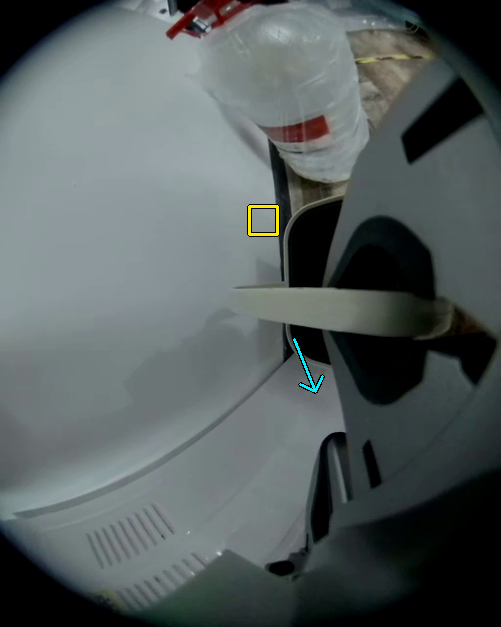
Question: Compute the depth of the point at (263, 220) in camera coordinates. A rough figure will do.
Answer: 0.33 m

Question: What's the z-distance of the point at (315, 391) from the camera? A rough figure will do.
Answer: 0.30 m

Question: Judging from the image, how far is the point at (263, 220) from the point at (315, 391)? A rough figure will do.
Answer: 0.43 m

